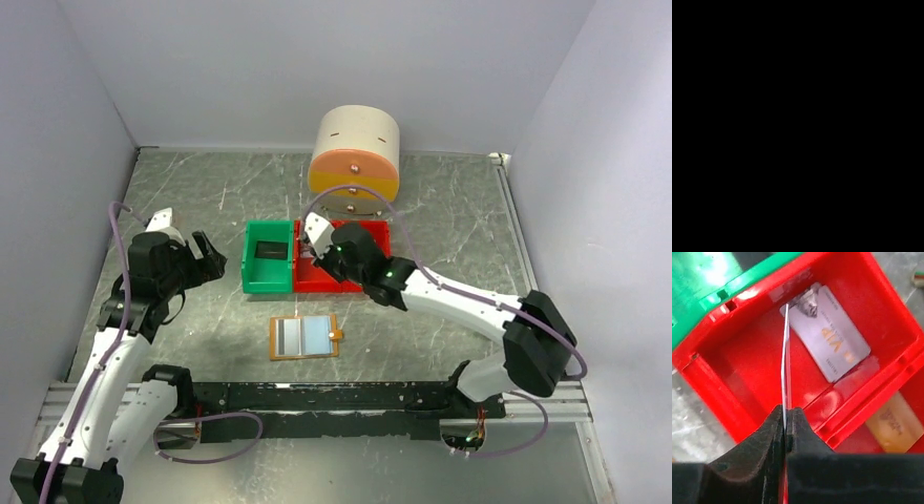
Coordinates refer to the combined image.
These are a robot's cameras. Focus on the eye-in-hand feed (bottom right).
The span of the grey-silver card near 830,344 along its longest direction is 91 millimetres.
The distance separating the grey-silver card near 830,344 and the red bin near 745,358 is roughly 87 millimetres.
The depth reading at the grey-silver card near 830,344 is 305 millimetres.
